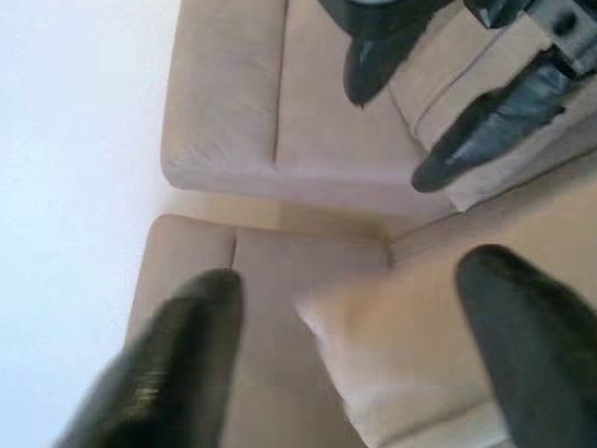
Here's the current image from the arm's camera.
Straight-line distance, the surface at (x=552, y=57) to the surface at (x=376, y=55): 2.3 in.
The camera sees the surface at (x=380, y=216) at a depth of 41.2 in.
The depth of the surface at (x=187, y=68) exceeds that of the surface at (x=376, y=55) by 25.0 in.
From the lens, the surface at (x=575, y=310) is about 2.7 in away.
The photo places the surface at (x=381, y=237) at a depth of 41.4 in.
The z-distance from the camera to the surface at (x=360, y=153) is 29.3 in.
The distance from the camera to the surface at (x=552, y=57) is 5.6 in.
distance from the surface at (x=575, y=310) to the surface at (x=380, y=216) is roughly 39.0 in
